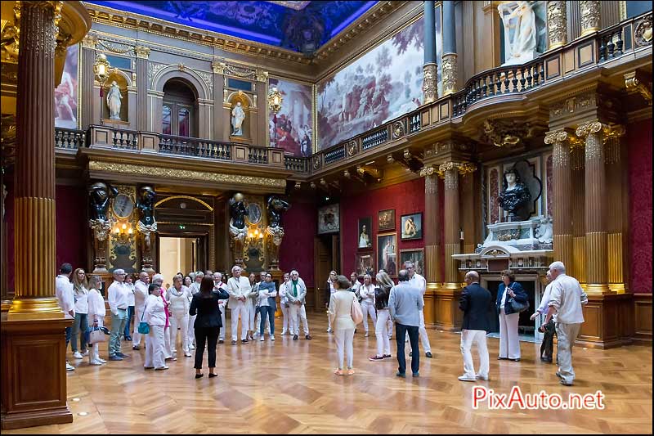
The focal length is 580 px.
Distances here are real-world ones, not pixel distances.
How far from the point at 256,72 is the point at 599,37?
1343cm

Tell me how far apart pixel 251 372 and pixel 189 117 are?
14528mm

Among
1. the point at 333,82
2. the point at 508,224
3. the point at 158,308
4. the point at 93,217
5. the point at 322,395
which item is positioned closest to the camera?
the point at 322,395

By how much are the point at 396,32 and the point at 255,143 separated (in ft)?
21.8

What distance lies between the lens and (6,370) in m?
5.77

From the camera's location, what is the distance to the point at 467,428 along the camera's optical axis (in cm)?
550

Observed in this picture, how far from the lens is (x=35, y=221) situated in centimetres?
614

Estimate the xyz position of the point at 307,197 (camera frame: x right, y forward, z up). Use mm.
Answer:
(-756, 22750, 805)

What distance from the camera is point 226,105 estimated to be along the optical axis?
2125 centimetres

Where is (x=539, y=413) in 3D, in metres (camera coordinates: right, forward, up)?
(2.20, 5.96, -2.02)

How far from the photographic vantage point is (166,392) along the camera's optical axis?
736 cm

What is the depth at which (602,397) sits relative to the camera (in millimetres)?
6688

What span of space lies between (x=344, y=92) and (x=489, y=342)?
12.0m

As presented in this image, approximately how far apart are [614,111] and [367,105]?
9.45m

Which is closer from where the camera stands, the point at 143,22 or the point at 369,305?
the point at 369,305

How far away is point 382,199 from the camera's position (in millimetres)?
19031

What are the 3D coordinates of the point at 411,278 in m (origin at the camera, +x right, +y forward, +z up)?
(1.57, 10.70, -1.12)

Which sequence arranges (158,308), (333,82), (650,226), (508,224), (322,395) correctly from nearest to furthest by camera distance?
(322,395) → (158,308) → (650,226) → (508,224) → (333,82)

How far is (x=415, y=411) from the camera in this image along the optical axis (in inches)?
243

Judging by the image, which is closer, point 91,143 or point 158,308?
point 158,308

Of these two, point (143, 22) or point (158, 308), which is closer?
point (158, 308)

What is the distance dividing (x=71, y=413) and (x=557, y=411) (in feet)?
16.7

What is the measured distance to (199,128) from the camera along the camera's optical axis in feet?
67.7
